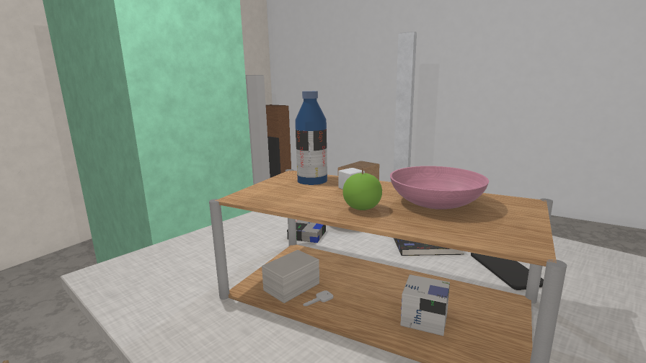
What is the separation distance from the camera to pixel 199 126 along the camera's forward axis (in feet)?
5.18

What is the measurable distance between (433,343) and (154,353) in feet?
1.37

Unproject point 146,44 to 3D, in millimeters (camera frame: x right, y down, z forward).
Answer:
(-656, -511, 1364)

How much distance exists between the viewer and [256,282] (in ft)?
2.36

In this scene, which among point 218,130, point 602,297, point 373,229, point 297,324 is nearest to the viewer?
point 373,229

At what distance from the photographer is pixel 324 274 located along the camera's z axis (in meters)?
0.75

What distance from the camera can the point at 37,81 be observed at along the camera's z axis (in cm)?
230.0

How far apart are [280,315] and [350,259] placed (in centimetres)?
22.6

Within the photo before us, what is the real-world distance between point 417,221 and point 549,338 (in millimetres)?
205

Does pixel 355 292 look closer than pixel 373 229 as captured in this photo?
No

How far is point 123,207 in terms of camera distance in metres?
1.66

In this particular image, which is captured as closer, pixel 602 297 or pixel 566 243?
pixel 602 297

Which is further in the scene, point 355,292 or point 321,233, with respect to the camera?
point 321,233

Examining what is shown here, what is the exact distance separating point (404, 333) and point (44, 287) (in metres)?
2.30

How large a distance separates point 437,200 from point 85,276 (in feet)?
2.38

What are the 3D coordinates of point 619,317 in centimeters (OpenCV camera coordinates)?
(49.3, 22.6, 60.9)

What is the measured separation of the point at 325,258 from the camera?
81.2 cm

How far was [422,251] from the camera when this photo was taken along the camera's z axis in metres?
0.83

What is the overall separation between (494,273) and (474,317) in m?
0.17

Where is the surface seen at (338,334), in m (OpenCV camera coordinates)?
(0.024, 0.242, 0.579)

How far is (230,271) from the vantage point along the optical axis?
0.78 metres

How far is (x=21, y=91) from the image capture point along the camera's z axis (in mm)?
2241

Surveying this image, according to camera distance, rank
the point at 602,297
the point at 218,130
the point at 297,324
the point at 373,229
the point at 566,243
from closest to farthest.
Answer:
1. the point at 373,229
2. the point at 297,324
3. the point at 602,297
4. the point at 566,243
5. the point at 218,130
